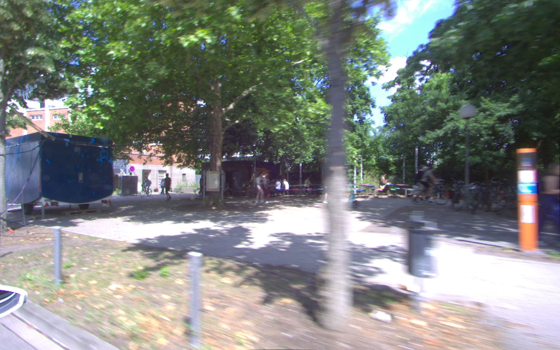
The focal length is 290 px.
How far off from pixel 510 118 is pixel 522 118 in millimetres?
590

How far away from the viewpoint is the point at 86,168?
11.3 metres

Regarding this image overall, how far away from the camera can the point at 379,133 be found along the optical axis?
2761 centimetres

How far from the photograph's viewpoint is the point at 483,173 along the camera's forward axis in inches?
911

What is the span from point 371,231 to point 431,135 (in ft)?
48.6

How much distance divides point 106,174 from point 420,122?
64.3ft

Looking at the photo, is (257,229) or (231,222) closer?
(257,229)

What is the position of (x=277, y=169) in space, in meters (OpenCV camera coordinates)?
(-0.29, -1.00, 27.82)

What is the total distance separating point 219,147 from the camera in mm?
13222

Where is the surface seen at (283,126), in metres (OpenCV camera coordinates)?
(0.13, -1.78, 9.86)

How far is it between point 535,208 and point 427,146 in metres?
19.3

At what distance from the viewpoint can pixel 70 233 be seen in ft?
24.2

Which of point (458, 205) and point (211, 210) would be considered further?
point (458, 205)

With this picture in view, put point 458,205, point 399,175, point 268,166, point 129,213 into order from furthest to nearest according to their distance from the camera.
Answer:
point 268,166
point 399,175
point 458,205
point 129,213

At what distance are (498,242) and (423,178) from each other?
8.33 metres

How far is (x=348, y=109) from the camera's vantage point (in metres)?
2.64

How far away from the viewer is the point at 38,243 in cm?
644

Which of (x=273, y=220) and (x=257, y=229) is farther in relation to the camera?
(x=273, y=220)

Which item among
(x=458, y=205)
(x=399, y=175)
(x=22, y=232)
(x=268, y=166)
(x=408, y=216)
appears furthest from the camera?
(x=268, y=166)

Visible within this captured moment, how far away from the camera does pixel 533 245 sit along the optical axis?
4946mm

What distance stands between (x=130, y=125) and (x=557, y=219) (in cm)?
1482

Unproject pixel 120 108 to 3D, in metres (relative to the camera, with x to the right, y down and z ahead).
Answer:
(-4.84, -2.09, 8.68)

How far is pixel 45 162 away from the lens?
10.2 m
